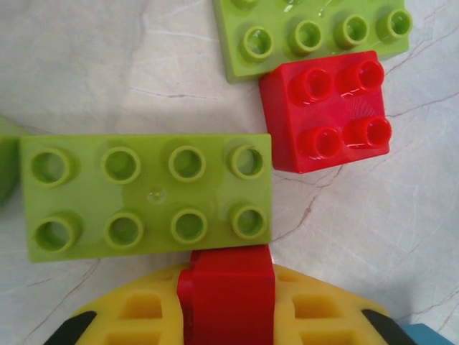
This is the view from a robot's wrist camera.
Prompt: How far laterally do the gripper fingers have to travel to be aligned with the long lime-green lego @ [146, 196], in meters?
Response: 0.021 meters to the left

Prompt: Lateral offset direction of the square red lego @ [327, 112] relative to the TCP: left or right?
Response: Right

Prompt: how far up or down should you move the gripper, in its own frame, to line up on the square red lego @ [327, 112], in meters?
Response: 0.052 meters up

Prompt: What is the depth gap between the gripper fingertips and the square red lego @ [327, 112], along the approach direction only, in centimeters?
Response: Around 1.4 centimeters

